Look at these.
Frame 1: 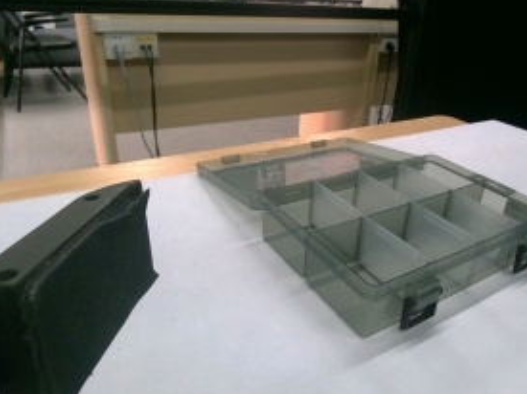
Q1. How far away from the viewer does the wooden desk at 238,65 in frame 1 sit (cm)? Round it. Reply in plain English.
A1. I'd say 158 centimetres.

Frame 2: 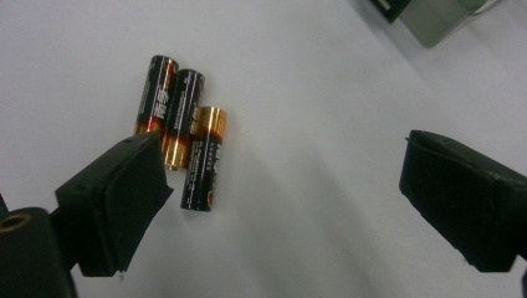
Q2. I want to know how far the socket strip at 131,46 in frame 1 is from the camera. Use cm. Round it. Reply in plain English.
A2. 142 centimetres.

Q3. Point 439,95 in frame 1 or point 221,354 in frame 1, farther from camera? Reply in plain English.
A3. Point 439,95 in frame 1 lies farther out.

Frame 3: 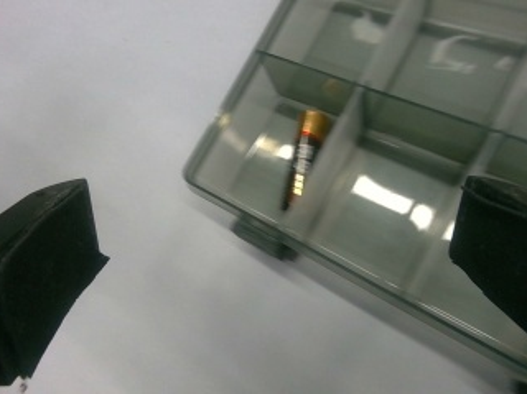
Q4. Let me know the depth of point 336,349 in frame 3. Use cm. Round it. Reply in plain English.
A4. I'd estimate 16 centimetres.

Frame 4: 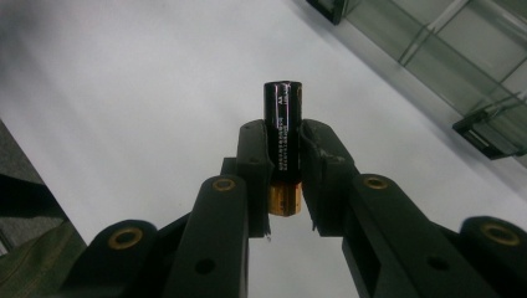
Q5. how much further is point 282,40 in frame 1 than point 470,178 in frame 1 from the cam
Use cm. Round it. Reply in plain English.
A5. Point 282,40 in frame 1 is 125 centimetres farther back.

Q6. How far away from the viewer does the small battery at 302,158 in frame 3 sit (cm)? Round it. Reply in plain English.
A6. I'd estimate 17 centimetres.

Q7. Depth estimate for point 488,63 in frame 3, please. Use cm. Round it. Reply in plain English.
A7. The camera is 17 centimetres from point 488,63 in frame 3.

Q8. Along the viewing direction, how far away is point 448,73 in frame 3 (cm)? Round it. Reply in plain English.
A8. About 17 centimetres from the camera.

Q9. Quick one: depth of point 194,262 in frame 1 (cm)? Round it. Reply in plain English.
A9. 31 centimetres from the camera.

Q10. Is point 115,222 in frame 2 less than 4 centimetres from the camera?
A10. No

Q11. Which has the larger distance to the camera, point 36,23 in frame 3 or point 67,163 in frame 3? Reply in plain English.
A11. That would be point 36,23 in frame 3.

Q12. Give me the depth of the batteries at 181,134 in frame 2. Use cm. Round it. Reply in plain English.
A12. Roughly 13 centimetres.

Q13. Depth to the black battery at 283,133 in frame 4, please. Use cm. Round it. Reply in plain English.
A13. Looks like 9 centimetres.

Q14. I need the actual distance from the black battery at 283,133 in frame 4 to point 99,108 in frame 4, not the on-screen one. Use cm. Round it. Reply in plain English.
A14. My estimate is 17 centimetres.

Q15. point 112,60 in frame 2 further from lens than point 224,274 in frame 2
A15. Yes

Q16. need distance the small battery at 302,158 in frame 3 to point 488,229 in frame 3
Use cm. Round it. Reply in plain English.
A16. It comes to 10 centimetres.

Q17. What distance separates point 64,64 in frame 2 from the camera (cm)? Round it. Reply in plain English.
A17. 15 centimetres, roughly.

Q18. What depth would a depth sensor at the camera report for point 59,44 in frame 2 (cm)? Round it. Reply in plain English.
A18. Around 15 centimetres.

